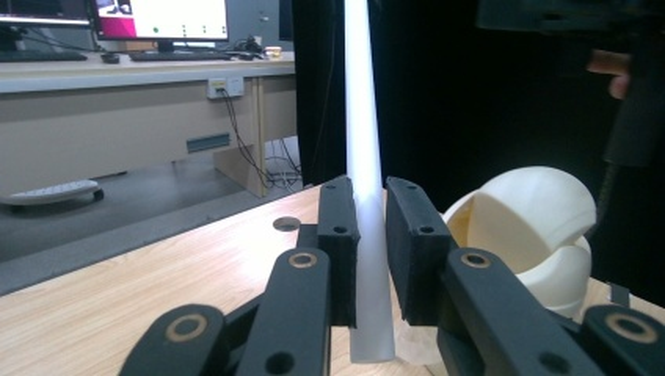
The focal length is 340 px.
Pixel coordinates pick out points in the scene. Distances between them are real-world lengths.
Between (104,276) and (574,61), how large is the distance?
22.70 inches

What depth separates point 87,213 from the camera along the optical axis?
5.455 feet

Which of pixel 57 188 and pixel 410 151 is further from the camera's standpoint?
pixel 57 188

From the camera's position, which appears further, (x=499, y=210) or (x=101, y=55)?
(x=101, y=55)

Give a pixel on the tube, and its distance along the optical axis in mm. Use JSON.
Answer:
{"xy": [361, 118], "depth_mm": 132}

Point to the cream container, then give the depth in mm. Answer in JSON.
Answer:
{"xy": [534, 224], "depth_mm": 276}

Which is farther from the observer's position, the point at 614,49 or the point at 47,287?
the point at 47,287

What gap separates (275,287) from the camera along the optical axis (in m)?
0.062

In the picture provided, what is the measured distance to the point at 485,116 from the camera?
1.097 metres

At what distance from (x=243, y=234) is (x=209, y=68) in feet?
3.776

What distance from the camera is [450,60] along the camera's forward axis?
1142 mm

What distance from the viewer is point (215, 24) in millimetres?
1762

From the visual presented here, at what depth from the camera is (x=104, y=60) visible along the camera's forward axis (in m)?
1.347

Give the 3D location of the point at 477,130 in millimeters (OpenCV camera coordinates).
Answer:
(483, -192, 1135)

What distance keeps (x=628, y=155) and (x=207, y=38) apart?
75.22 inches

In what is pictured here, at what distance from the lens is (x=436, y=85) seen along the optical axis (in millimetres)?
1216

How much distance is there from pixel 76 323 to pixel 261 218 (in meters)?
0.298

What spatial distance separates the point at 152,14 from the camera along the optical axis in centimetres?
156.0

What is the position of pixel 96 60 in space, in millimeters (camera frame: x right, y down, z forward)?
(-959, -520, 1368)
